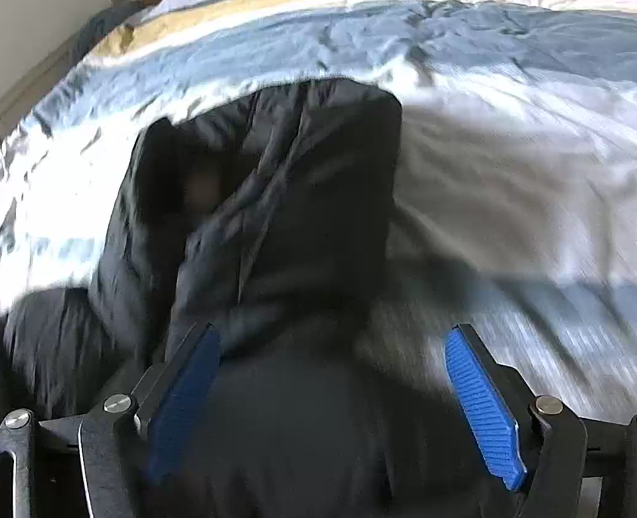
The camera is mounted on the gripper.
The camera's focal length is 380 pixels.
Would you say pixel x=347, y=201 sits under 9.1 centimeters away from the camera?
nope
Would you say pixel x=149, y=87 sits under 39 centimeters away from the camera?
nope
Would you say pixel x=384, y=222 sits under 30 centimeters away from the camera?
yep
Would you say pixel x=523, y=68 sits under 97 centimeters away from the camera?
yep
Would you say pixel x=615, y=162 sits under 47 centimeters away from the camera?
yep
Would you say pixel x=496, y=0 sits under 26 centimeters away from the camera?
nope
